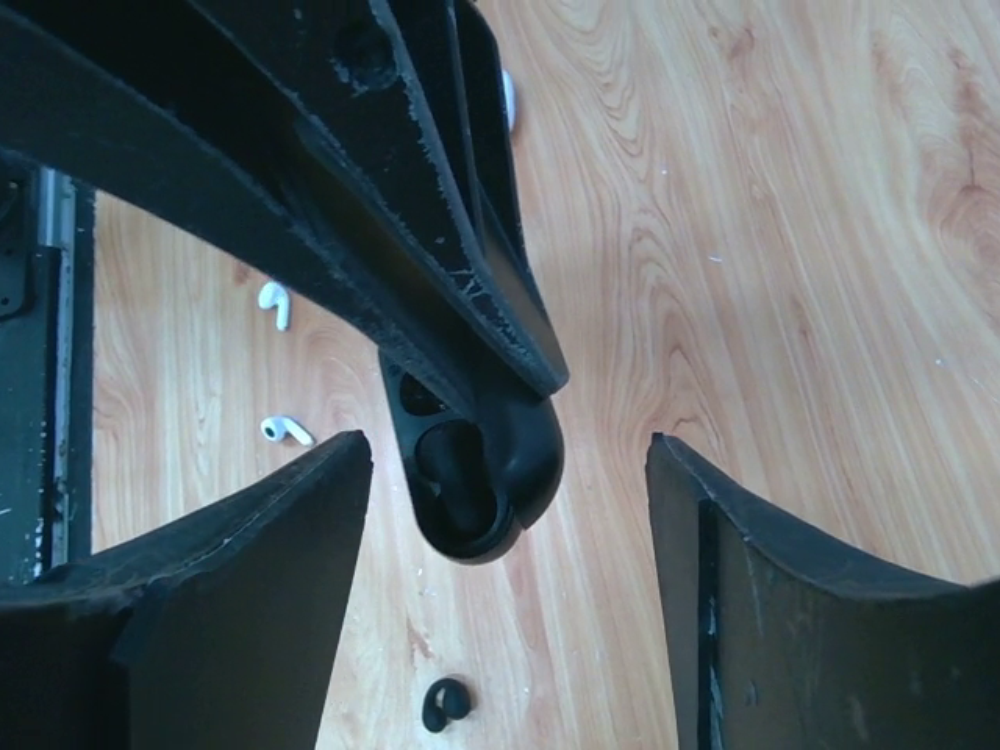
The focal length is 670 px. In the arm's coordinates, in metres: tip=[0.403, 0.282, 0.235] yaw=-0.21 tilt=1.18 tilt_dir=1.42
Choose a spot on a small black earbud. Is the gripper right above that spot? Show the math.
Small black earbud: pixel (449, 694)
Spot straight below the gripper: (500, 452)
Gap right in the image ≈ -0.071 m
Gap up in the image ≈ -0.084 m
Image right, in the arm's axes = (cos(yaw), sin(yaw)) = (cos(-0.21), sin(-0.21)) = (0.978, -0.208)
Image up, in the arm's axes = (-sin(yaw), cos(yaw)) = (0.208, 0.978)
Move = gap right × image right + gap up × image up = -0.071 × (0.978, -0.208) + (-0.084) × (0.208, 0.978) = (-0.087, -0.067) m
Target = tip + move = (0.403, 0.282) + (-0.087, -0.067) = (0.316, 0.215) m
Length of the move = √((-0.087)² + (-0.067)²) = 0.110 m
Lined up (within 0.02 m)? 0.110 ≥ 0.02, so no
